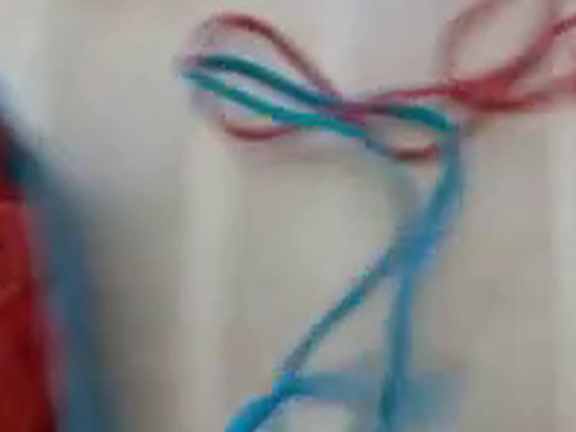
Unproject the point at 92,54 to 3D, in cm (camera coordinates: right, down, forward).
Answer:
(-5.8, -4.7, 27.9)

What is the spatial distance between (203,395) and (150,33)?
105mm

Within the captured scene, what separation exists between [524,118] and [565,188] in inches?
0.80

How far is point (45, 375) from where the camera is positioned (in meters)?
0.22

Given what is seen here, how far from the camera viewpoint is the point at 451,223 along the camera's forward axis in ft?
0.80

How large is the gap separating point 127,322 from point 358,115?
0.268ft

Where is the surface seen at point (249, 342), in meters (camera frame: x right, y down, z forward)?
(-0.010, 0.033, 0.246)

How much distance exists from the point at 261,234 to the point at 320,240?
0.02m

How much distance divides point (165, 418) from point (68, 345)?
3.6 cm

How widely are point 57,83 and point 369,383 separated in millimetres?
126

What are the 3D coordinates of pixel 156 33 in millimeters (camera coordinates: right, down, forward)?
(-38, -51, 276)

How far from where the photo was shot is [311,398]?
0.24 metres

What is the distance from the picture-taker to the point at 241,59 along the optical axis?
268 millimetres

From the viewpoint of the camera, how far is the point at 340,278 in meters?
0.25

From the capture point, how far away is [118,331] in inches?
10.00

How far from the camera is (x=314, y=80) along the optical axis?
26.2 cm

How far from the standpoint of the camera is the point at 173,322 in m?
0.25

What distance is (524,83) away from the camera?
0.25 meters
